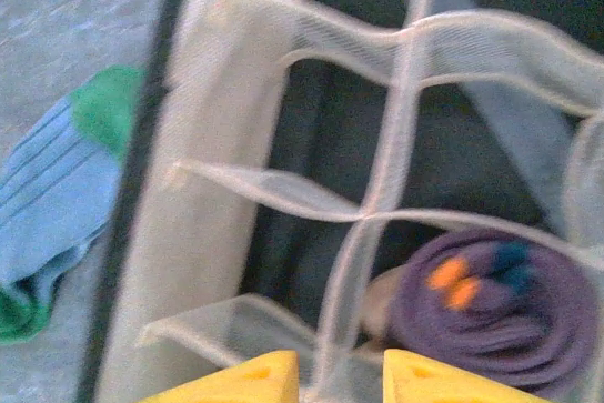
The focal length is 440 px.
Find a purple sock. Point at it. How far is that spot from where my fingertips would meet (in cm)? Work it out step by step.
Where the fingertips would meet: at (341, 370), depth: about 9.3 cm
Purple sock: at (491, 311), depth: about 13.1 cm
Forward = object depth - fingertip depth = 13.1 - 9.3 = 3.8 cm
Right of the fingertips: about 4.6 cm
Down from the fingertips: about -0.4 cm
Total distance = sqrt(forward^2 + right^2 + down^2) = sqrt(3.8^2 + 4.6^2 + (-0.4)^2) = 6.0 cm
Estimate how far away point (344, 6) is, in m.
0.24
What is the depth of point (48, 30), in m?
0.28
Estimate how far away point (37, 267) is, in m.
0.25
